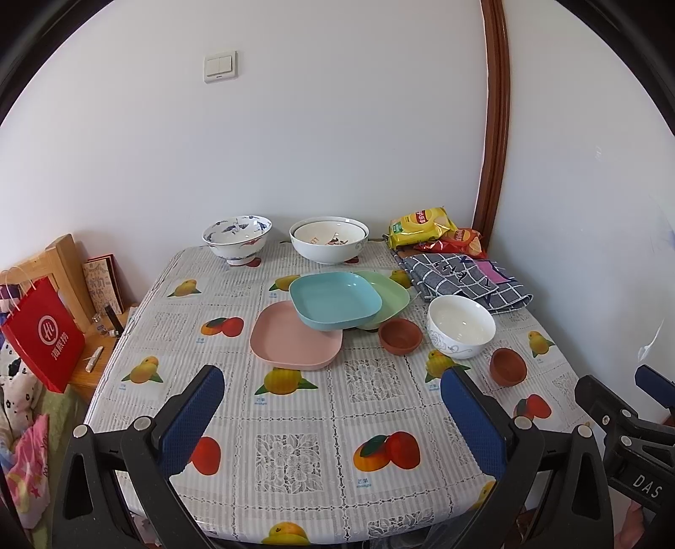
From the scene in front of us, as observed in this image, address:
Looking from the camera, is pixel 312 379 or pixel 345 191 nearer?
pixel 312 379

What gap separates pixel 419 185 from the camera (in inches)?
27.65

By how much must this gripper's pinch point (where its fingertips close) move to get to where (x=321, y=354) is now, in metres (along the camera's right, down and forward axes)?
(-0.018, 0.057, 0.257)

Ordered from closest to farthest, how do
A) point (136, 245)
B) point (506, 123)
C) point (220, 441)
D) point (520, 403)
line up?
point (220, 441) < point (520, 403) < point (506, 123) < point (136, 245)

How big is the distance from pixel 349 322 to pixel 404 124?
1.921ft

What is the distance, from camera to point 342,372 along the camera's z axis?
14.63 inches

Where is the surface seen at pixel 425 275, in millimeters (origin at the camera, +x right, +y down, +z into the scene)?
(187, -37, 505)

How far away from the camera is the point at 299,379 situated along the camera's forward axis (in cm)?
35.9

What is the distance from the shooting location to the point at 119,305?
2.240 ft

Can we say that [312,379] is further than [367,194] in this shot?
No

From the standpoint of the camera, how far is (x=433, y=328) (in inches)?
14.57

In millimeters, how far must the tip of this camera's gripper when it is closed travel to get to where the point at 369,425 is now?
220

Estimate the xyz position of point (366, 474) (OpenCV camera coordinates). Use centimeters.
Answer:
(3.8, 20.7, 24.7)

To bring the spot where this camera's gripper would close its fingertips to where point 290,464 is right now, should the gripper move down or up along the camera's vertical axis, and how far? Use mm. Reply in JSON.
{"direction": "down", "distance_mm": 163}

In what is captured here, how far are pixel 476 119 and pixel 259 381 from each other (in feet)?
2.962

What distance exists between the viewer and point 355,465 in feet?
0.842

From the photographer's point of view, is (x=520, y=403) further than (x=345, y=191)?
No

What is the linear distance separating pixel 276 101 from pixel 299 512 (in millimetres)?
808

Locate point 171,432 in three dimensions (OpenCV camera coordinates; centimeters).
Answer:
(-5.2, 4.4, 6.3)

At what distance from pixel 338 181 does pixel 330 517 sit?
28.54 inches

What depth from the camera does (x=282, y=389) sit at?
344 millimetres

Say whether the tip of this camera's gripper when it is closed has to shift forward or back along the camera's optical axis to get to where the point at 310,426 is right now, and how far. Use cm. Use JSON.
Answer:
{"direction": "forward", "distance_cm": 16.7}

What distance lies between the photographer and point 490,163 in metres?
0.634

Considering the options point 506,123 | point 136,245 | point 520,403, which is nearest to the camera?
point 520,403

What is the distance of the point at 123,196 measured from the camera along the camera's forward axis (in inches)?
22.52

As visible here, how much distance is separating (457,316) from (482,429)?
393 mm

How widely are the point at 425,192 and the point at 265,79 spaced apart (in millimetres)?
569
